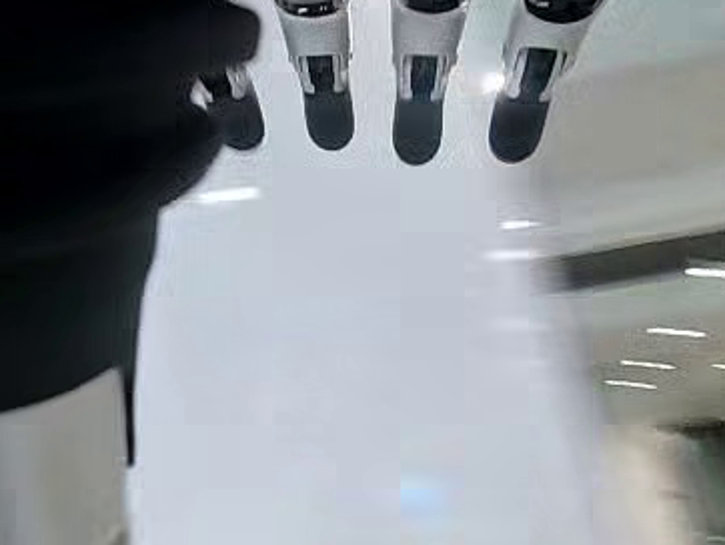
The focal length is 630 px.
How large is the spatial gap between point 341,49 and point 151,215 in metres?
0.108

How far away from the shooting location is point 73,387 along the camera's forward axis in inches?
2.46

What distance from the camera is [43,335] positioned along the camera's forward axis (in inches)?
2.23

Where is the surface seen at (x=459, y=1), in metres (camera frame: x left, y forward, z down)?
(-0.021, 0.142, -0.060)

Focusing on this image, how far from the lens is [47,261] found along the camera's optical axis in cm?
5.4

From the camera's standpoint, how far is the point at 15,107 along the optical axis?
49 mm

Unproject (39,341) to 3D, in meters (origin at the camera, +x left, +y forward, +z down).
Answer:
(0.029, 0.057, 0.006)

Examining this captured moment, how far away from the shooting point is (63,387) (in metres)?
0.061

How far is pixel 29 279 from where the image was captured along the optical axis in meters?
0.054

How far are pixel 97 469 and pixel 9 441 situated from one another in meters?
0.012

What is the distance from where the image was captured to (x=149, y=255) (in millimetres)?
70

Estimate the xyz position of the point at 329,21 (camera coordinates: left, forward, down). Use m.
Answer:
(0.007, 0.144, -0.056)

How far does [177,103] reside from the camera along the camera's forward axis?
0.061 meters

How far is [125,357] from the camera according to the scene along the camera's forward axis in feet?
0.234
